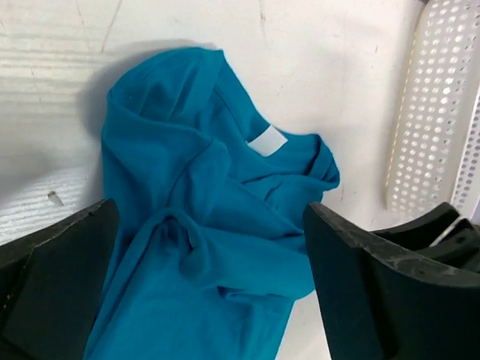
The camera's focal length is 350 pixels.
> Approach-axis distance from fingertips to the cloth near <209, 271>, please. Use millimeters. Reply in plain English.
6 mm.
